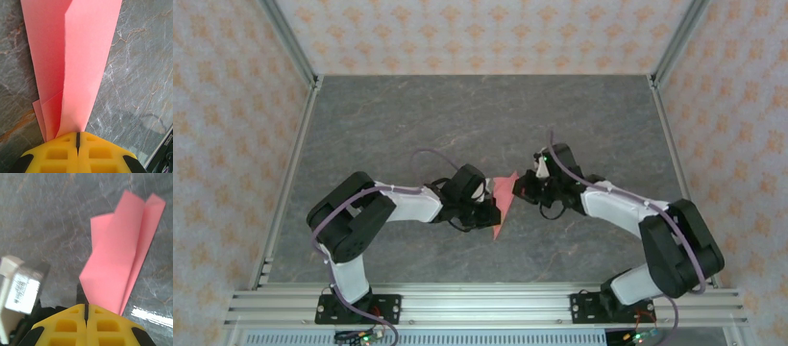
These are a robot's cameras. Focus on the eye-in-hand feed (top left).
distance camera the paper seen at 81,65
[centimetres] 7.8
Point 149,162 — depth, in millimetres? 281
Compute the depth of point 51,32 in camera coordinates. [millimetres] 60
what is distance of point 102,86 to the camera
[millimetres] 102
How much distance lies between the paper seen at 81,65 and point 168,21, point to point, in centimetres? 13.7
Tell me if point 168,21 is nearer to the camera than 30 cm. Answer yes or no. Yes.
